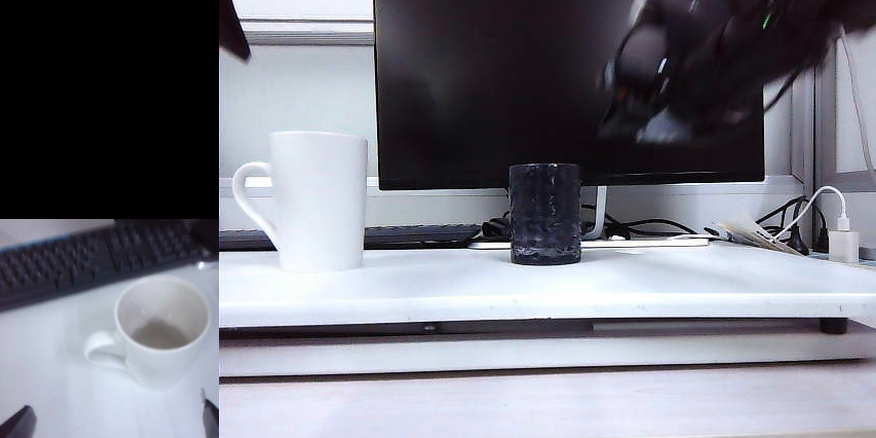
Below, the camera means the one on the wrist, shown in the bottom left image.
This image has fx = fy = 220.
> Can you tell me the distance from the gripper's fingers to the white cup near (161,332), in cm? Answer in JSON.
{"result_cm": 19.4}
